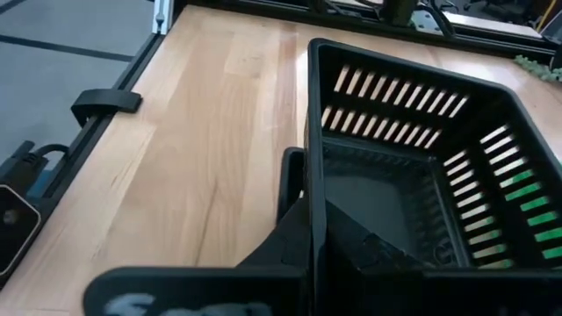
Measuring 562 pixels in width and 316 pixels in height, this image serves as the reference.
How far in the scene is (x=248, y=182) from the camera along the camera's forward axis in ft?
0.82

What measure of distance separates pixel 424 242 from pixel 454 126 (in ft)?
0.24

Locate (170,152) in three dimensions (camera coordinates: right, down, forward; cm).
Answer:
(-10.2, -0.7, 25.9)

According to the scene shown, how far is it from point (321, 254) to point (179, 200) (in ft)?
0.57

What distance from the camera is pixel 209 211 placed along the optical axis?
22.6cm

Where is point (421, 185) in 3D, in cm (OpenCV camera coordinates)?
(9.1, 1.7, 18.6)

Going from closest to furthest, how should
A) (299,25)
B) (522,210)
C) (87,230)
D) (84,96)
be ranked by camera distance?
(522,210) → (87,230) → (84,96) → (299,25)

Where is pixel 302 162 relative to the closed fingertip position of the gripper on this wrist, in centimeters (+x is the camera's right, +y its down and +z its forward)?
(0.2, -1.6, 8.4)

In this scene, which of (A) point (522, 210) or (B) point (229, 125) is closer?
(A) point (522, 210)

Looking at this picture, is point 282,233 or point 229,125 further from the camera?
point 229,125

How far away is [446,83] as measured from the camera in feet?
0.52

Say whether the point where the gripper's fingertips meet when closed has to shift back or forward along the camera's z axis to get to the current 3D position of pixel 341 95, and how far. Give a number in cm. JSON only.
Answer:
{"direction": "forward", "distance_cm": 5.7}

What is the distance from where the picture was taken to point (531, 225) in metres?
0.13

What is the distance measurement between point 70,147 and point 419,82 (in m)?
0.28

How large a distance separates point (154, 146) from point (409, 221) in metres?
0.22

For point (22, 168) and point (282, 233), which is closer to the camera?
point (282, 233)

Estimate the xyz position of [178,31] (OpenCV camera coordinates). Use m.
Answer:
(-0.149, -0.183, 0.404)

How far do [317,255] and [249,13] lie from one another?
47.4cm

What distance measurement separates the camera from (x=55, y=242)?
0.635ft

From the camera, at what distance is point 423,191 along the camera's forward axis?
0.18m

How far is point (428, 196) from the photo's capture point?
0.18 metres

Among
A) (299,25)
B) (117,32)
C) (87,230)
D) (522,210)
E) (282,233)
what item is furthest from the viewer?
(117,32)

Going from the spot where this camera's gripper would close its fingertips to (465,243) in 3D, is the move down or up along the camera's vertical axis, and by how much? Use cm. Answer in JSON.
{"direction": "down", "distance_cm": 3.0}

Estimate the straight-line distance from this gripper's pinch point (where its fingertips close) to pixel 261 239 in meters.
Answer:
0.12

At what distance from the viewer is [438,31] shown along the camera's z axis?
0.48 m

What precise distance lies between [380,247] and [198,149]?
0.737ft

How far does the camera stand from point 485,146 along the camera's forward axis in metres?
0.17
